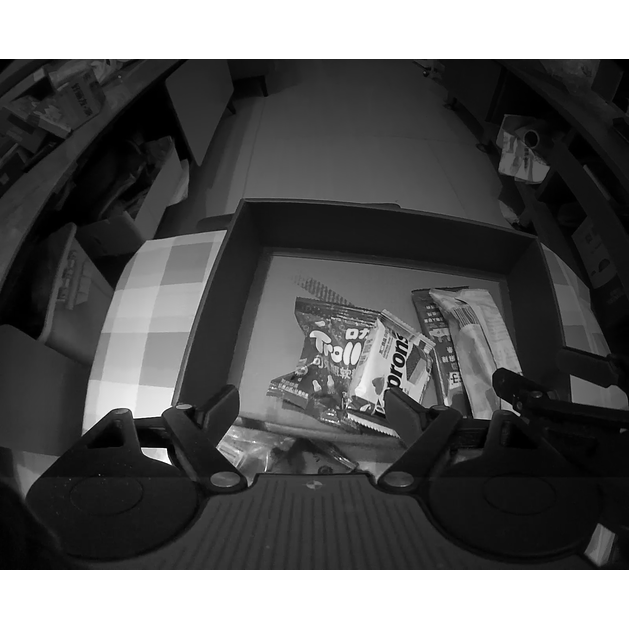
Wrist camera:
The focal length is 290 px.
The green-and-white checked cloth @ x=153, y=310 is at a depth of 28.7 centimetres.
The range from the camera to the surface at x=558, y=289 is 26.9 centimetres.
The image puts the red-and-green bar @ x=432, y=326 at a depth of 24.6 centimetres.
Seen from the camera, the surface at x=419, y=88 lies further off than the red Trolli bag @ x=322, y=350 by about 84.8 centimetres.
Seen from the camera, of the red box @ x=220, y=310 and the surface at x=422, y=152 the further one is the surface at x=422, y=152.
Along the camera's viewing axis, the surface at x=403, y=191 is 71.9 centimetres out.
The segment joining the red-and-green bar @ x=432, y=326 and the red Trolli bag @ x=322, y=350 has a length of 10.1 centimetres.
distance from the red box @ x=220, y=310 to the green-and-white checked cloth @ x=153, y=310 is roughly 11.4 centimetres
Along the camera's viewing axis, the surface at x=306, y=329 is 23.6 centimetres out.
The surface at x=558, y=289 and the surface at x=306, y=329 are 31.3 centimetres apart.
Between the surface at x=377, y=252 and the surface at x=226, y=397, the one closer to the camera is the surface at x=226, y=397.
